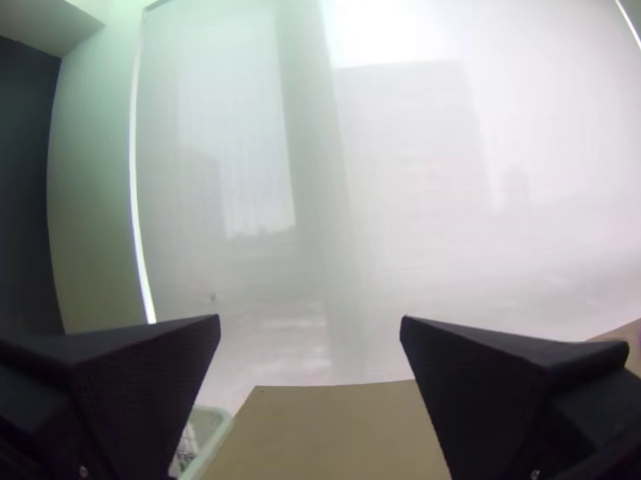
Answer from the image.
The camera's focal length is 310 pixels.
Question: If I'm looking through this camera, how far away is the point at column 148, row 264? Roughly is fine.
Answer: 77 cm

Question: Would you say the point at column 486, row 257 lies more than 40 cm from where the camera is?
Answer: yes

Question: Say the depth of the point at column 249, row 213. Roughly is fine.
Answer: 71 cm

Question: Camera-to-point at column 304, row 133 range? Roughly is fine.
Answer: 68 cm

Question: Which one is closer to the lens, the point at column 83, row 252 or the point at column 417, row 68, in this image?
Answer: the point at column 417, row 68

Question: What's the distance to the point at column 210, row 342 from the camera position? Roughly is fine.
Answer: 10 cm

